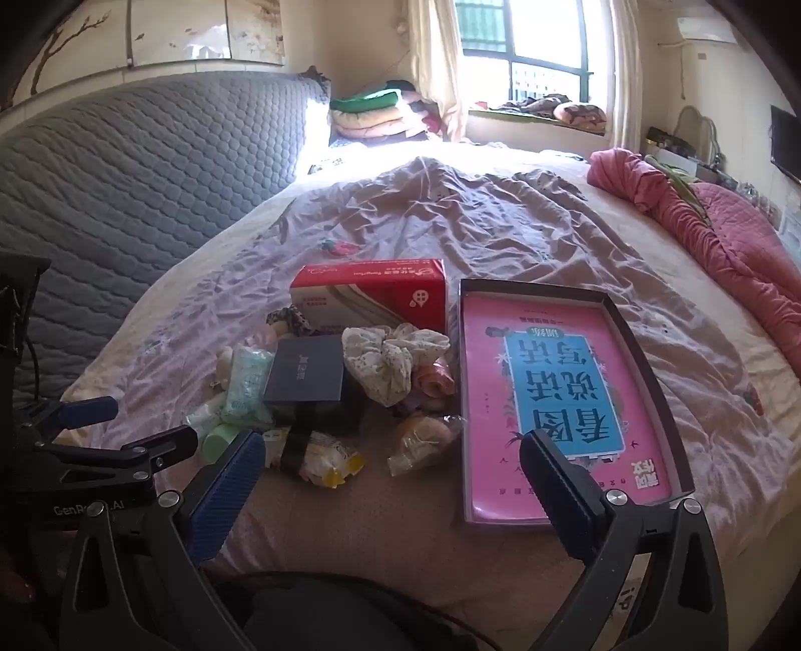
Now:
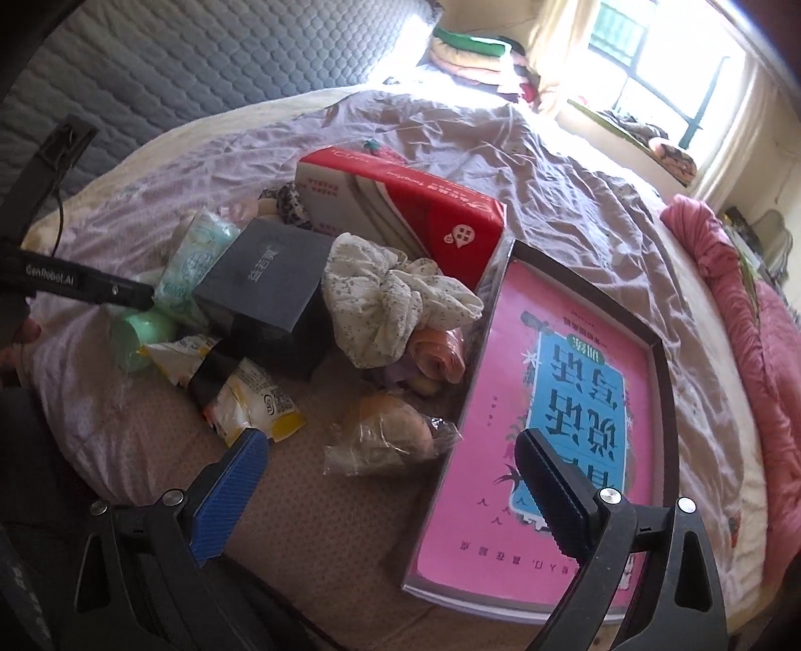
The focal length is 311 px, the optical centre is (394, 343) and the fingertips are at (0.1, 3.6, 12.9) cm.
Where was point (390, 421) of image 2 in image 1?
[419, 429]
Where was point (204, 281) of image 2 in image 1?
[267, 391]
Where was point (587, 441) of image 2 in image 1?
[568, 394]
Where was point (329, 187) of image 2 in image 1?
[319, 299]
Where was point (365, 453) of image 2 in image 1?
[412, 453]
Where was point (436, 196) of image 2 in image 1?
[392, 278]
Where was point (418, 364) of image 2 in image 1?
[424, 391]
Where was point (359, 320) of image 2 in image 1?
[377, 378]
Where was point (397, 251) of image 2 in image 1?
[382, 326]
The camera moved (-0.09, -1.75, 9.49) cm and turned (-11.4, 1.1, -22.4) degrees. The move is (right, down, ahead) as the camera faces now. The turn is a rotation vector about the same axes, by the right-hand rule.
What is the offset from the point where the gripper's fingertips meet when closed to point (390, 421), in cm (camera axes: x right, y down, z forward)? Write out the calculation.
In image 1: (419, 429)
Lens distortion: small
With the camera's turn undone = (419, 429) rotated by (11.4, -1.1, 22.4) degrees = (391, 368)
Parallax in y = 368 − 421 = -53 px
Pixels from centre = 368 − 343 = 25 px
Depth = (focal length × move down − pixels from centre × move ahead) ÷ parallax = (311 × (-1.75) − 25 × 9.49) ÷ (-53) = (-544.25 − 237.25) ÷ (-53) = -781.5 ÷ (-53) = 14.7 cm
Right of the camera = (x − centre x) × depth ÷ focal length = (390 − 394) × 14.7 ÷ 311 = -0.2 cm
Down from the camera = (y − centre y) × depth ÷ focal length = (421 − 343) × 14.7 ÷ 311 = 3.7 cm
Offset = (right, down, depth) − fingertips = (-0.2, 3.7, 14.7) − (0.1, 3.6, 12.9) = (-0.3, 0.1, 1.8) cm
Between the fingers? no
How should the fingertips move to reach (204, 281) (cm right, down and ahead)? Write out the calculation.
In image 1: (267, 391)
Lens distortion: too large to triangulate
Depth ≈ 16.0 cm
Right of the camera ≈ -11.5 cm
Down from the camera ≈ -3.8 cm
Offset = (right, down, depth) − fingertips = (-11.5, -3.8, 16.0) − (0.1, 3.6, 12.9) = (-11.6, -7.4, 3.1) cm
Between the fingers? no
